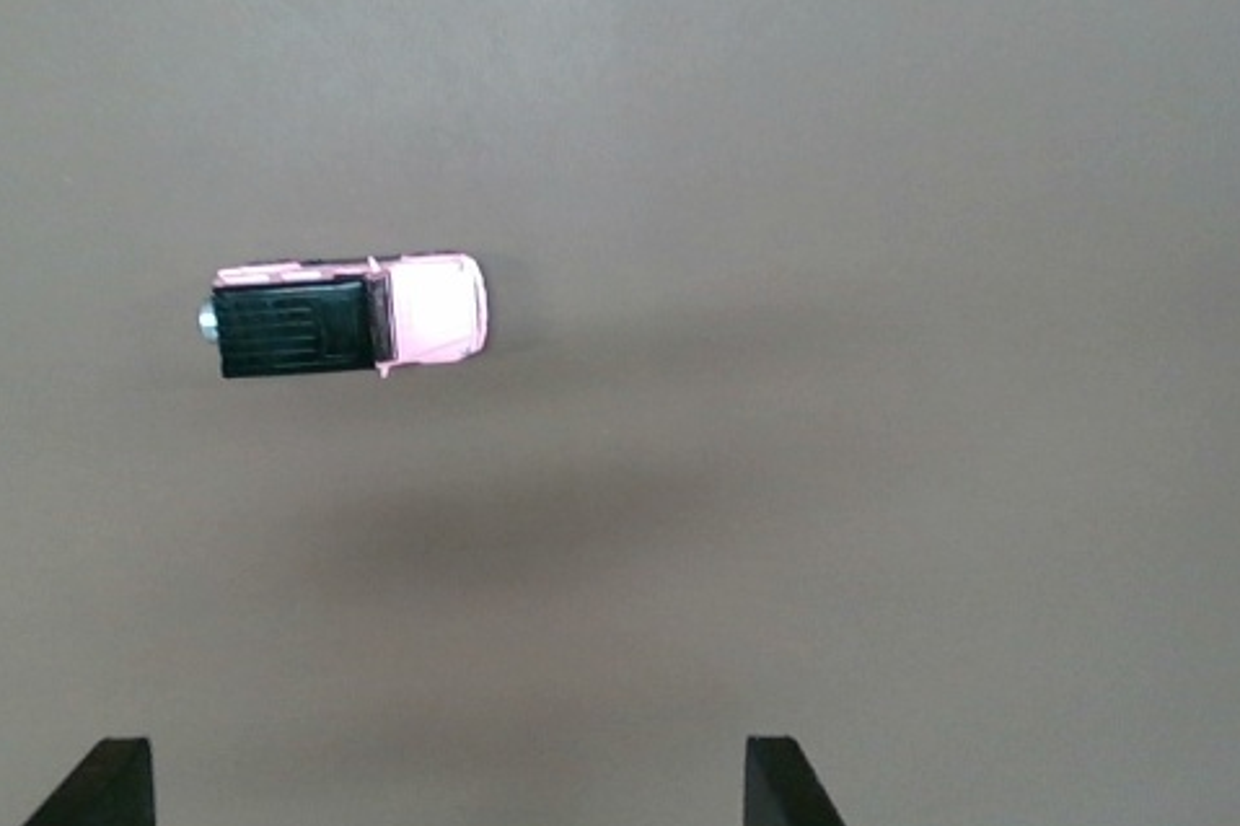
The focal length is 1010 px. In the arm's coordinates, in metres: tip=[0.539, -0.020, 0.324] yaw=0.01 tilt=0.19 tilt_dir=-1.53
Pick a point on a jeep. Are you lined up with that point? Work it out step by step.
Jeep: at (348, 319)
Spot straight below the gripper: (487, 327)
Offset right in the image: about -0.059 m
Offset up in the image: about 0.011 m
Image right, in the arm's axes = (cos(yaw), sin(yaw)) = (cos(0.01), sin(0.01)) = (1.000, 0.010)
Image up, in the arm's axes = (-sin(yaw), cos(yaw)) = (-0.010, 1.000)
Move = offset right * image right + offset up * image up = -0.059 * (1.000, 0.010) + 0.011 * (-0.010, 1.000) = (-0.059, 0.010) m
Target = tip + move = (0.539, -0.020) + (-0.059, 0.010) = (0.480, -0.010) m
Length of the move = sqrt((-0.059)^2 + 0.010^2) = 0.060 m
Lined up (within 0.02 m)? 0.060 >= 0.02, so no
